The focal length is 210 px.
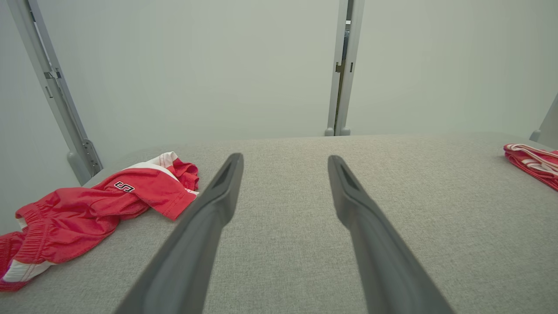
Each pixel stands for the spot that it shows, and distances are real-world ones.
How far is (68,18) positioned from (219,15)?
0.482 metres

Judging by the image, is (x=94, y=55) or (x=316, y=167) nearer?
(x=316, y=167)

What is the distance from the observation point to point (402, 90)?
0.856m

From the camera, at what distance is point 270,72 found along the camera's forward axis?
2.574 ft

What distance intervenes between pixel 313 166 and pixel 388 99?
0.667 meters

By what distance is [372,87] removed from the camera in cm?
84.1

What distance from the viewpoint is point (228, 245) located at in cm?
24.3

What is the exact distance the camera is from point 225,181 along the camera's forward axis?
0.085 m

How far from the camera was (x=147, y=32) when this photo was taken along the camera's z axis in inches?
26.96

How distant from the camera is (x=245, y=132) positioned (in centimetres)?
88.2

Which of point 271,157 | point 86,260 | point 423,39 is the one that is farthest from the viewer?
point 423,39

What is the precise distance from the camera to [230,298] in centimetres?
19.8

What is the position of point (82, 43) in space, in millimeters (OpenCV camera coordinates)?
(-656, -355, 674)

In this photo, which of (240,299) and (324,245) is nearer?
(240,299)

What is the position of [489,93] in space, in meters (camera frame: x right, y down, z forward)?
(0.915, -0.248, 0.883)

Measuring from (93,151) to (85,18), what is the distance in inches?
19.19

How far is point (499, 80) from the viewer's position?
2.815 feet

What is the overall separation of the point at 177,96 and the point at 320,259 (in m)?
0.771

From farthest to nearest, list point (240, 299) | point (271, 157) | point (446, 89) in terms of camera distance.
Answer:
point (446, 89) → point (271, 157) → point (240, 299)

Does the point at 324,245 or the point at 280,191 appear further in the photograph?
the point at 280,191

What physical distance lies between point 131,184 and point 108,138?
746 mm

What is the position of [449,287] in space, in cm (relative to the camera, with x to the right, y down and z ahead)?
(17.1, 13.8, 20.4)

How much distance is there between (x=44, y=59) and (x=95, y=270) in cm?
84.0
